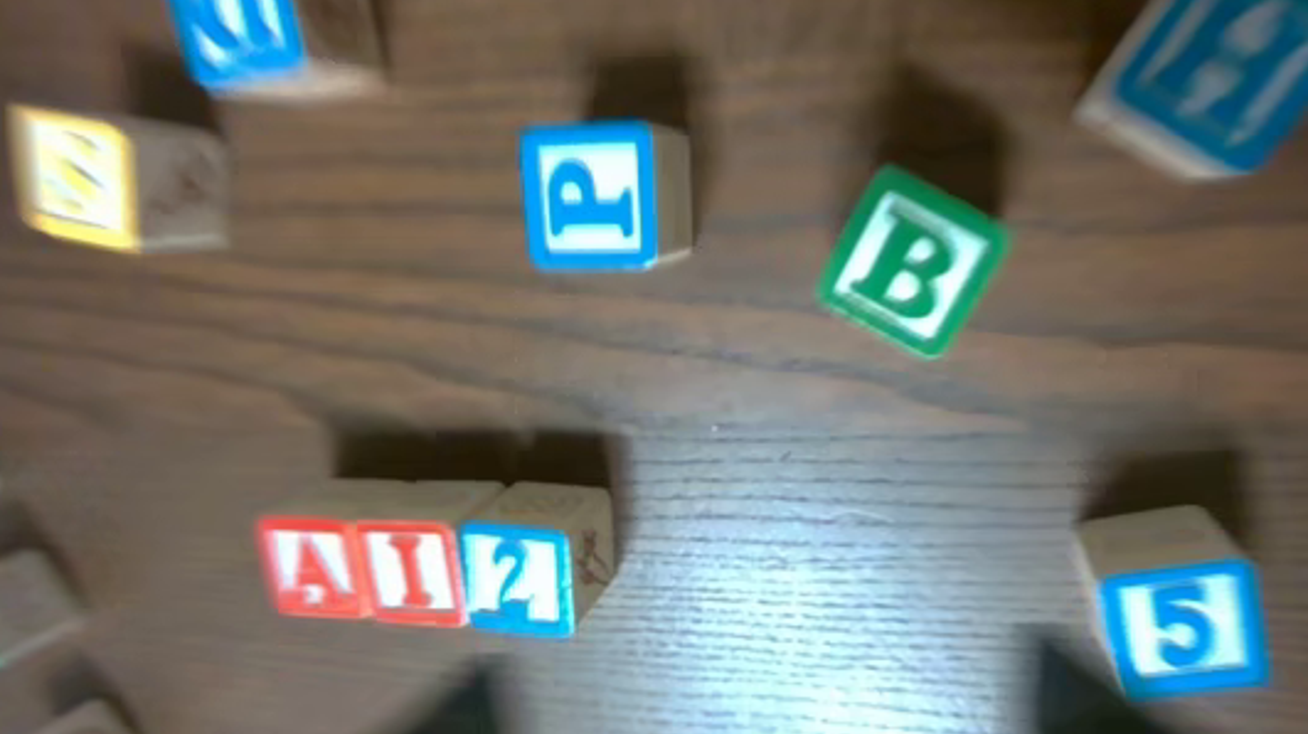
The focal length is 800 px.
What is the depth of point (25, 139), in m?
0.20
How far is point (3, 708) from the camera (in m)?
0.30
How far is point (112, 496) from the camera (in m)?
0.26
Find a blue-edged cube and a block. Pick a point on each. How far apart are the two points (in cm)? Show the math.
Blue-edged cube: pixel (1171, 572), depth ≈ 16.7 cm
Block: pixel (607, 171), depth ≈ 16.8 cm
Gap across the image ≈ 14.6 cm
Depth gap = 16.8 - 16.7 = 0.1 cm
Total distance = sqrt(gap across the image^2 + depth gap^2) = sqrt(14.6^2 + 0.1^2) = 14.6 cm
